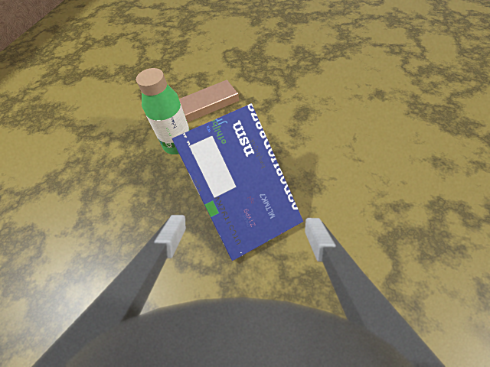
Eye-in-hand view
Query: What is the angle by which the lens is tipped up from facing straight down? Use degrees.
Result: 33
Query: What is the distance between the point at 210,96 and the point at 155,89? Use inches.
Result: 5
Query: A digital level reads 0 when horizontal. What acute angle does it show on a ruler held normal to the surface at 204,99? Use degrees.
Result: 90
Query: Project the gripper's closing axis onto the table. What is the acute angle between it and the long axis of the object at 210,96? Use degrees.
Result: 29
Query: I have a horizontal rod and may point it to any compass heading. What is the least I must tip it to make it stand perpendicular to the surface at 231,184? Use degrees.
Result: 51
